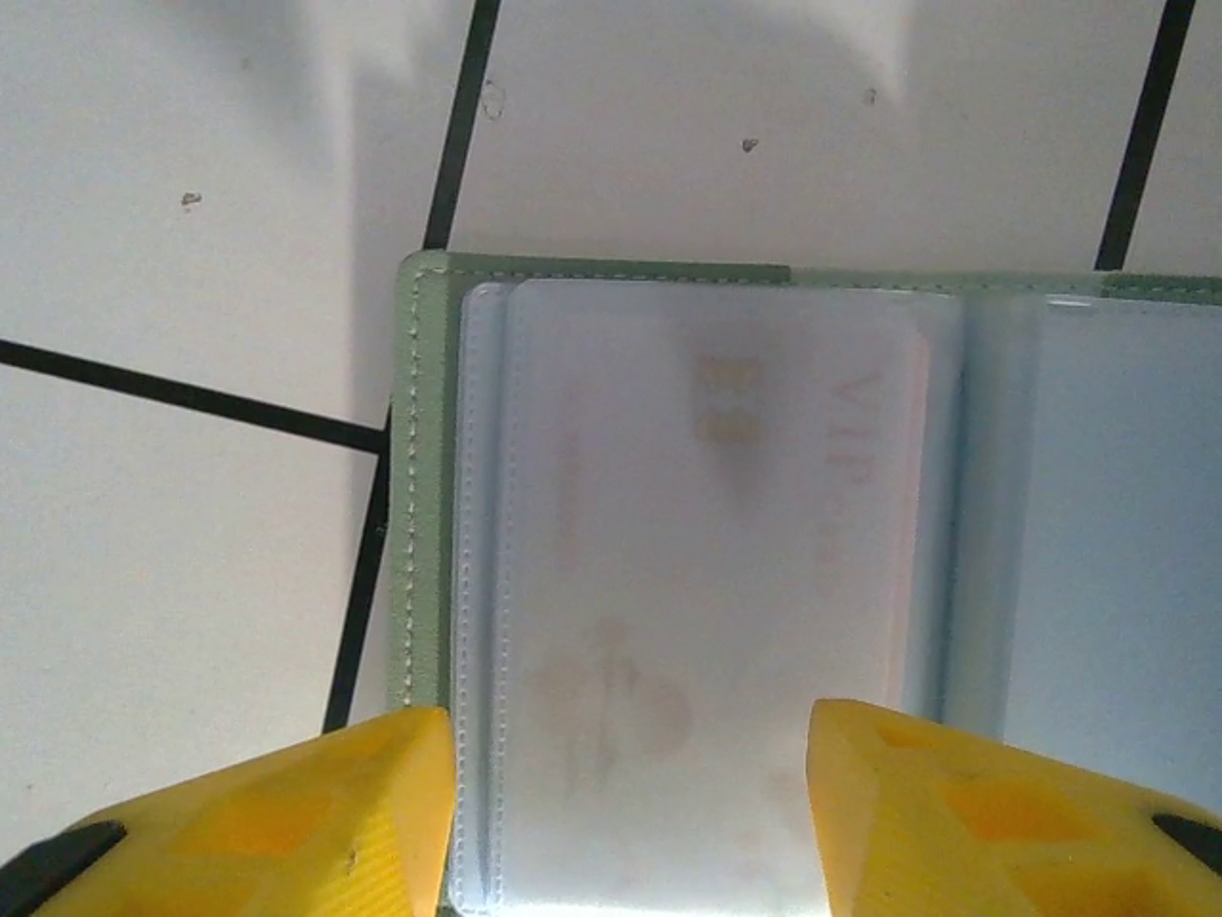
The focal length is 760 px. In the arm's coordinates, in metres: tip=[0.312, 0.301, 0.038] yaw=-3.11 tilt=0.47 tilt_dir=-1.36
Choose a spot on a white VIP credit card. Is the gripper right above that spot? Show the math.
White VIP credit card: at (707, 469)
Going straight down, the gripper lands at: (636, 705)
Gap right in the image ≈ 0.010 m
Gap up in the image ≈ 0.034 m
Image right, in the arm's axes = (cos(yaw), sin(yaw)) = (cos(-3.11), sin(-3.11)) = (-1.000, -0.032)
Image up, in the arm's axes = (-sin(yaw), cos(yaw)) = (0.032, -1.000)
Move = gap right × image right + gap up × image up = 0.010 × (-1.000, -0.032) + 0.034 × (0.032, -1.000) = (-0.009, -0.034) m
Target = tip + move = (0.312, 0.301) + (-0.009, -0.034) = (0.303, 0.267) m
Length of the move = √((-0.009)² + (-0.034)²) = 0.035 m
Lined up (within 0.02 m)? 0.035 ≥ 0.02, so no
